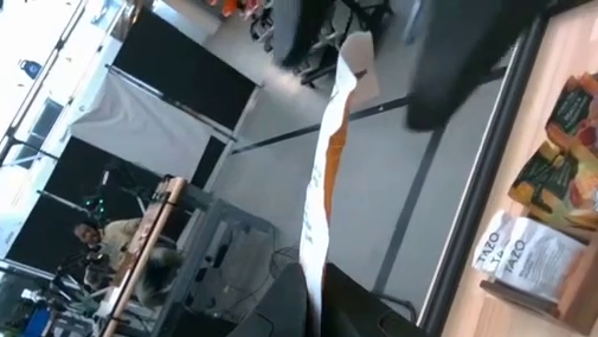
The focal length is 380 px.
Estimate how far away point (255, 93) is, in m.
5.038
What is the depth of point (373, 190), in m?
2.194
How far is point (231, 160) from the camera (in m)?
4.984
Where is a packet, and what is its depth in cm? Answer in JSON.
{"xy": [564, 185], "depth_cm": 35.5}
